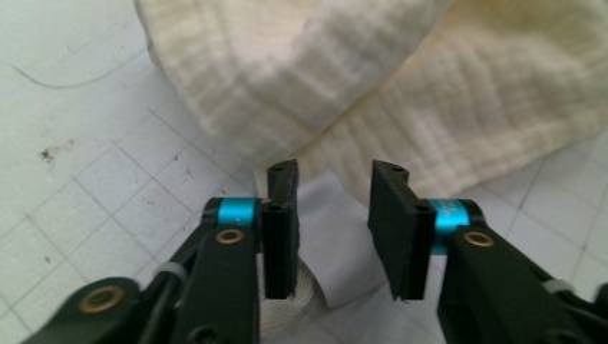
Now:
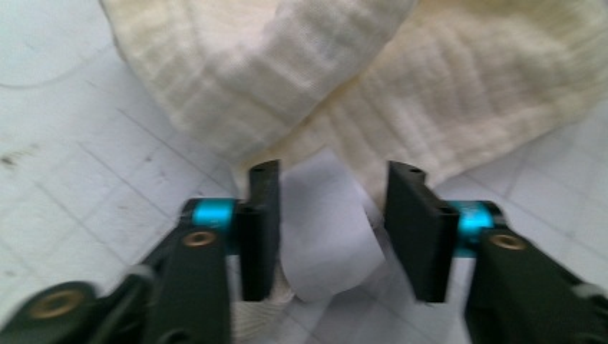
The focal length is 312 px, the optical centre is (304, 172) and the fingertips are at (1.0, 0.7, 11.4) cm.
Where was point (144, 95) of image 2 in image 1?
[173, 98]
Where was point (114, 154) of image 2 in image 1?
[143, 152]
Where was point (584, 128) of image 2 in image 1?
[599, 144]
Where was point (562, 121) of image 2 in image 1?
[577, 136]
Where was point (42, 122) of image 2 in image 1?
[78, 120]
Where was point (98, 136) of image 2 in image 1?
[129, 135]
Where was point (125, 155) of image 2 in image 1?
[154, 153]
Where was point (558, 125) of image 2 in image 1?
[573, 140]
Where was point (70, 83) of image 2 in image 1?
[105, 85]
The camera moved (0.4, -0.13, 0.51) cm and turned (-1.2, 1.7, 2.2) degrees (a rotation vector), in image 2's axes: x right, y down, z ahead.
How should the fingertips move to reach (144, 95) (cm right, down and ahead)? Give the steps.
Match in image 1: (173, 98)
Lens distortion: small, but the parallax is too slight for a reliable depth
Estimated depth ≈ 13.1 cm
Right of the camera = (x - centre x) * depth / focal length = (144 - 304) * 13.1 / 312 = -6.7 cm
Down from the camera = (y - centre y) * depth / focal length = (95 - 172) * 13.1 / 312 = -3.2 cm
From the fingertips = (right, down, depth) - fingertips = (-6.7, -3.2, 13.1) - (1.0, 0.7, 11.4) = (-7.7, -3.9, 1.7) cm
Between the fingers? no
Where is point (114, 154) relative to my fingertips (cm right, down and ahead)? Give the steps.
Match in image 1: (143, 152)
Lens distortion: small, but the parallax is too slight for a reliable depth
Estimated depth ≈ 11.9 cm
Right of the camera = (x - centre x) * depth / focal length = (114 - 304) * 11.9 / 312 = -7.2 cm
Down from the camera = (y - centre y) * depth / focal length = (154 - 172) * 11.9 / 312 = -0.7 cm
From the fingertips = (right, down, depth) - fingertips = (-7.2, -0.7, 11.9) - (1.0, 0.7, 11.4) = (-8.2, -1.4, 0.5) cm
Between the fingers? no
